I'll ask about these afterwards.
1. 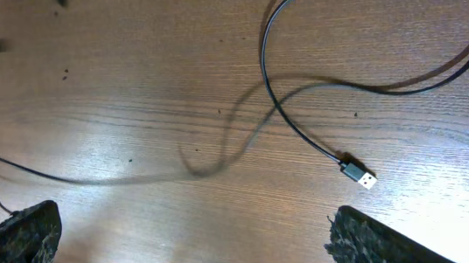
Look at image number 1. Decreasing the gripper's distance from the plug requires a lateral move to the right.
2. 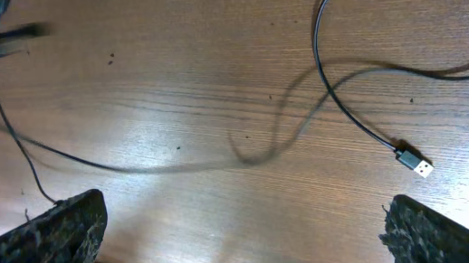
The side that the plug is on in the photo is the right.
